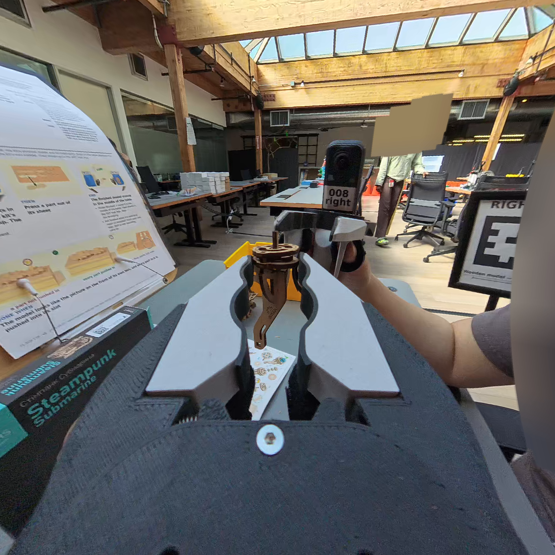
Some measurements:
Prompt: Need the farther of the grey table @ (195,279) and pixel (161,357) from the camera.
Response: I'd go with the grey table @ (195,279).

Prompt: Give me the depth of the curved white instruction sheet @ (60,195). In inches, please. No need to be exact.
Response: Looks like 13 inches.

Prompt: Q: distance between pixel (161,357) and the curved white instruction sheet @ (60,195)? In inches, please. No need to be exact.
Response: roughly 16 inches

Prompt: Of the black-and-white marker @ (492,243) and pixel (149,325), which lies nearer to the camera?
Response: Pixel (149,325).

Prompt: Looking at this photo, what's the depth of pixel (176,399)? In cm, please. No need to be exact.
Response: About 6 centimetres from the camera.

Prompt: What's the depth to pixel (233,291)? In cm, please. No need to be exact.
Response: Looks like 10 centimetres.

